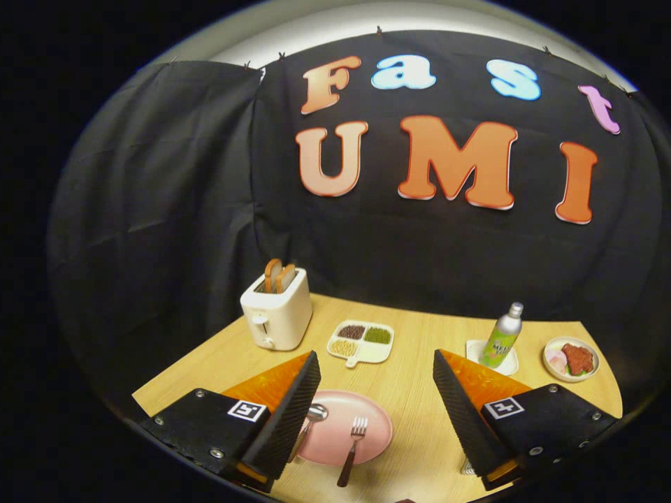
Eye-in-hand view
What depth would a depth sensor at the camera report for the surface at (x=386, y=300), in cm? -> 83.4 centimeters
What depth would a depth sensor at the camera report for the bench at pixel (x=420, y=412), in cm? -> 30.5 centimeters
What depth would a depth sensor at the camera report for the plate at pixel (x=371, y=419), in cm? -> 30.0 centimeters
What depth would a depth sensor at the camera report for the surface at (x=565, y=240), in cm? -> 44.1 centimeters
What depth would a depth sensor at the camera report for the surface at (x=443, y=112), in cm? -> 52.3 centimeters
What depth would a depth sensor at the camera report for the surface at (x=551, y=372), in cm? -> 27.0 centimeters
